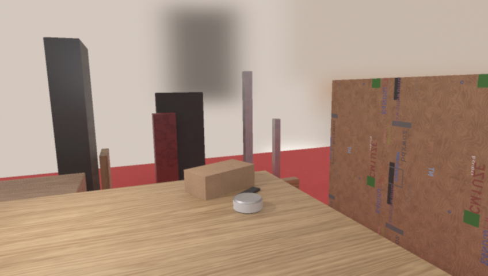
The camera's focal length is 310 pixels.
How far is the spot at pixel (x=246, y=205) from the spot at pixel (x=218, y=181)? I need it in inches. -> 6.8
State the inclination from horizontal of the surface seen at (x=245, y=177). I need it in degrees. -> 90
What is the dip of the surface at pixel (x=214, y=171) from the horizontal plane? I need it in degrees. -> 2
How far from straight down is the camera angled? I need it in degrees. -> 81
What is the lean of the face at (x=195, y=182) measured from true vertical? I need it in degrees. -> 0
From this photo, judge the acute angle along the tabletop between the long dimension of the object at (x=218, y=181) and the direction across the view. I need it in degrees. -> 44
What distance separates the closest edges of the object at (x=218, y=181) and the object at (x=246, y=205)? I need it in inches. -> 3.9
